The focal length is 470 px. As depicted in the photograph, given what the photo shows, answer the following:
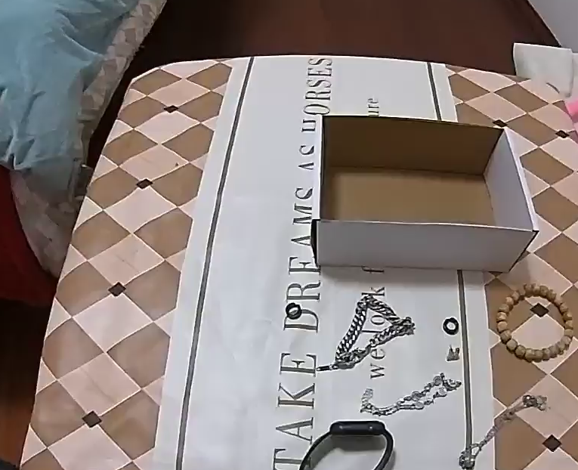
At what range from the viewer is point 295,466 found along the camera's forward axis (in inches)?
12.37

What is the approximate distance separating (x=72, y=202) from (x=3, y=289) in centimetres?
25.8

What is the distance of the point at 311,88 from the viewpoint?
0.544 metres

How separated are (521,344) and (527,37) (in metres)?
1.493

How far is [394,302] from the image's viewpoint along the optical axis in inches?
15.13

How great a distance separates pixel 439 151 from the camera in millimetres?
436

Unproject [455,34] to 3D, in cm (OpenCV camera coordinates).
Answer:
(53.4, -70.3, 139.5)

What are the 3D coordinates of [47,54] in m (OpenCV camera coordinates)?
(-0.282, -0.231, 0.471)

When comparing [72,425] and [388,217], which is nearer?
[72,425]

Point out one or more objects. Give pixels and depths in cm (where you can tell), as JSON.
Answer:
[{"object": "box", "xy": [424, 198], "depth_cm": 44.2}, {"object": "chains", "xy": [371, 330]}]

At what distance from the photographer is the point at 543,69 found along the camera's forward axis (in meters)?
0.959

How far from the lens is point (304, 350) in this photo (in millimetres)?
365

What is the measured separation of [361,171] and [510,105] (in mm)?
236

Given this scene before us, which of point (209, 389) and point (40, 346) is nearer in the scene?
point (209, 389)

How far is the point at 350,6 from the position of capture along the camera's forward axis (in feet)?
4.887

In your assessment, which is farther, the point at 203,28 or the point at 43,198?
the point at 203,28

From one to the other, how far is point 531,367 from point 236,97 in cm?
42.9

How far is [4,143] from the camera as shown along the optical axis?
0.453m
